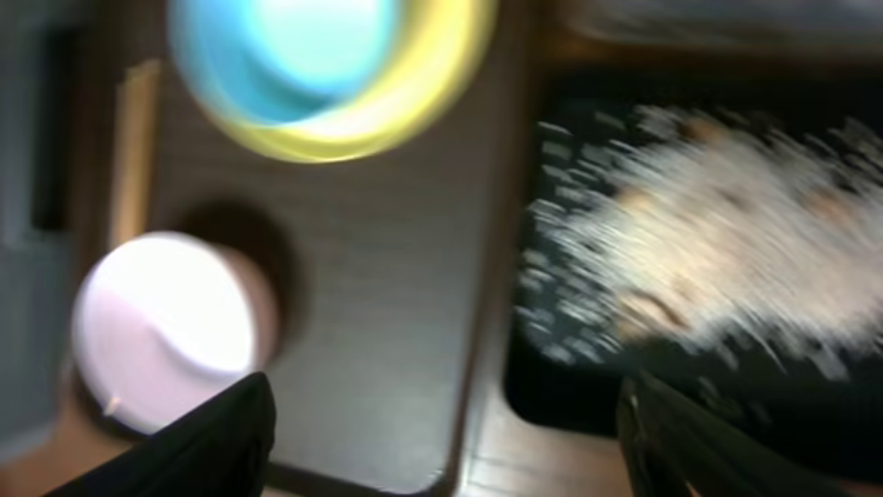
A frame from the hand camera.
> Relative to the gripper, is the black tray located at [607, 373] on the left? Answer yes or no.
No
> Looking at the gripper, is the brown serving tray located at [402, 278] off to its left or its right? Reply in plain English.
Relative to my fingers, the brown serving tray located at [402, 278] is on my left.
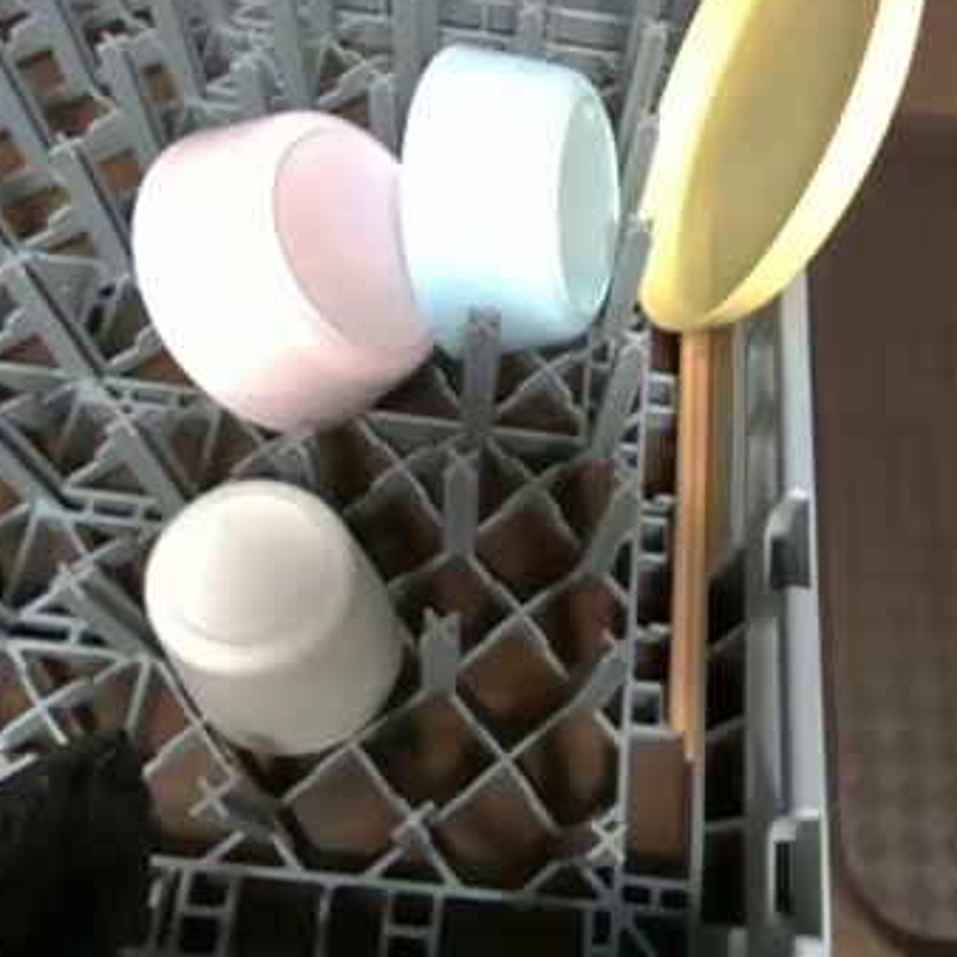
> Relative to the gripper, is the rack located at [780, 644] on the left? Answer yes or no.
No
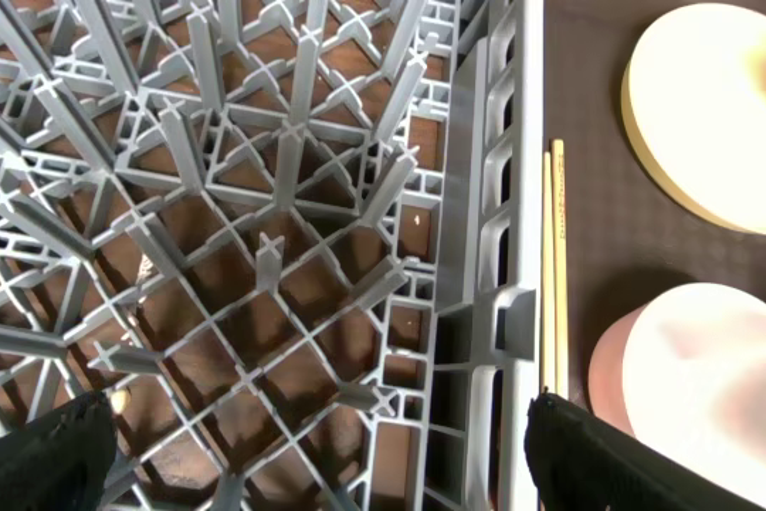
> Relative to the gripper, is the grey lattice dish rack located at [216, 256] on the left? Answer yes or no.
Yes
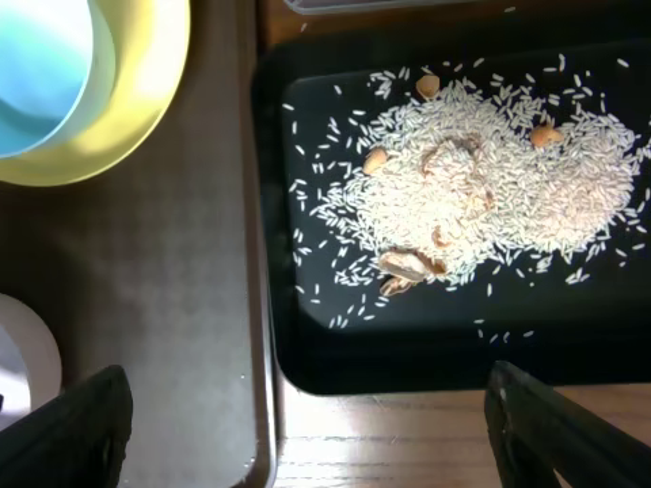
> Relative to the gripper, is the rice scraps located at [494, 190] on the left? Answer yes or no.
No
